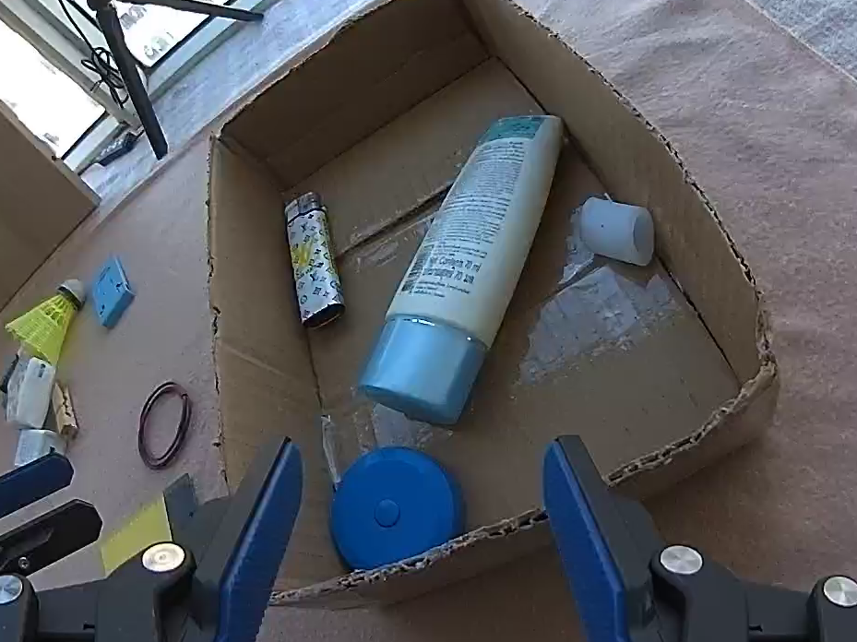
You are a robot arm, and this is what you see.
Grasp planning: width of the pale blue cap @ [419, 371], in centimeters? Around 3.8 centimeters, I'd say.
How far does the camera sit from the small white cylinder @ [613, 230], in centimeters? Around 19.5 centimeters.
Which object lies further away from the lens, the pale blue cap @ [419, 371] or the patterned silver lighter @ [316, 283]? The patterned silver lighter.
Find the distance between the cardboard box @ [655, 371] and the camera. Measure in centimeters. Roughly 18.2 centimeters from the viewpoint.
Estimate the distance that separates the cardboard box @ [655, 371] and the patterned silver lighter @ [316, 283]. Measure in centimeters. About 15.9 centimeters apart.
